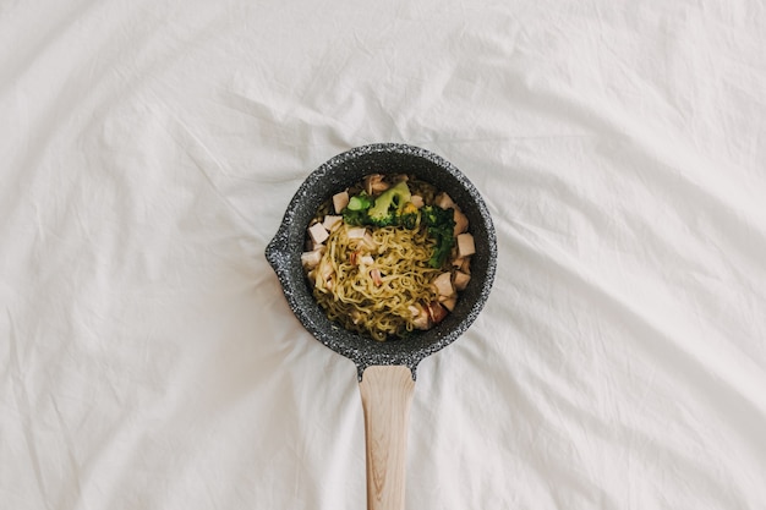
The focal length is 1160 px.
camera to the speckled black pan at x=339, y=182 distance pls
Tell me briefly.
Its depth is about 92.9cm.
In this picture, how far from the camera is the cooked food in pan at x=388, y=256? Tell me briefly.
About 92.8cm from the camera.
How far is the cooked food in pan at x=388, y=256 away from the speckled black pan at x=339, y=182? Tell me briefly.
It's about 7.0cm.
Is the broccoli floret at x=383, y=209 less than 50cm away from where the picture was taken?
Nope.
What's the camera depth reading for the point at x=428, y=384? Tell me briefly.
Its depth is about 94.8cm.
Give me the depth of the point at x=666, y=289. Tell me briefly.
Looks like 96.4cm.
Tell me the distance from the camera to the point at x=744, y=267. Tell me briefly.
I'd say 96.8cm.
